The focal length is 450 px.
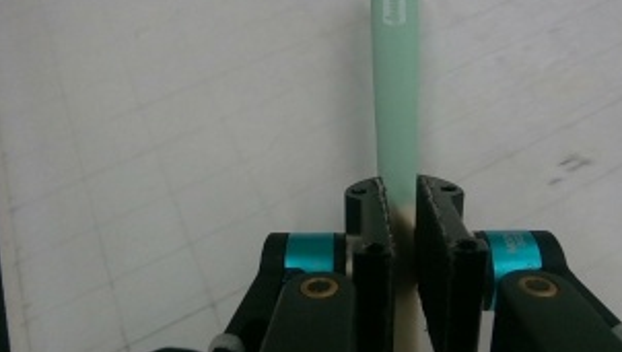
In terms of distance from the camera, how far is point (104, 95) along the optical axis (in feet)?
0.573

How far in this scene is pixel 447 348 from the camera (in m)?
0.076

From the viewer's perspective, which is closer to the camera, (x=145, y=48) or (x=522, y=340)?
(x=522, y=340)

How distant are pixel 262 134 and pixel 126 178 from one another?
0.046 m

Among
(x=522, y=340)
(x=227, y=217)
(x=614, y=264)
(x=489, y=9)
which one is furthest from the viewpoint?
(x=489, y=9)

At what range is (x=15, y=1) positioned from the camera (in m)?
0.216

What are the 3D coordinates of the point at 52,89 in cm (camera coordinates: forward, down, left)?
(18.0, -3.2, 9.7)

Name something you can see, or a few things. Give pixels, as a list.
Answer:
- green handle (396,66)

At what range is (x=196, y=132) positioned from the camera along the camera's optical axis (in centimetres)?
15.8

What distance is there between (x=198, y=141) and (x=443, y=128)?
8.2cm

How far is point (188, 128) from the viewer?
159mm

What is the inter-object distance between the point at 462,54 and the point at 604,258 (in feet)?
0.280

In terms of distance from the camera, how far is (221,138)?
0.155 meters

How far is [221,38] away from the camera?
18.3 cm

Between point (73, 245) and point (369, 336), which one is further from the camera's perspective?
point (73, 245)

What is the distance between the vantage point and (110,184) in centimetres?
15.1

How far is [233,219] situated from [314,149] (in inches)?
1.33

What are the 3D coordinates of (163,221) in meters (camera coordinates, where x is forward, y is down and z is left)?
(0.140, 0.014, 0.044)
